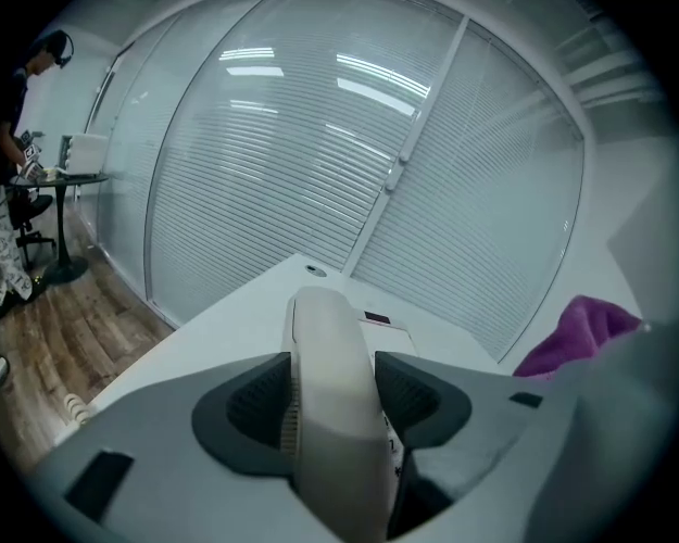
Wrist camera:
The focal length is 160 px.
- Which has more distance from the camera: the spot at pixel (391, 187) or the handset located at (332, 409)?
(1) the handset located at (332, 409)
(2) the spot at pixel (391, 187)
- 2
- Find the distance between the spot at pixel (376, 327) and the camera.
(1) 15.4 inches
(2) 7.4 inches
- 2
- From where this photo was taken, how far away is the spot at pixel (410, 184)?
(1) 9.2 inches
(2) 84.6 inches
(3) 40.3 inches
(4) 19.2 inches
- 4
